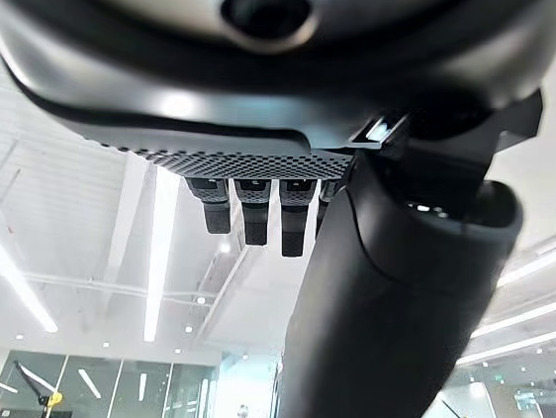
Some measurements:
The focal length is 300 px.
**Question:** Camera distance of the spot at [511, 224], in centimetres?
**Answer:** 5.7 centimetres.

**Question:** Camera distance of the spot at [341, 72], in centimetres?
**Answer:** 4.8 centimetres.

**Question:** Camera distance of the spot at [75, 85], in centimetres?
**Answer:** 5.4 centimetres.

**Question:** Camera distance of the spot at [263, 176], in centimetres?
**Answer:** 9.6 centimetres.

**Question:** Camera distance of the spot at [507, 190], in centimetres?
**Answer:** 6.0 centimetres.

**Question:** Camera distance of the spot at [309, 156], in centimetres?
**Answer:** 6.9 centimetres.

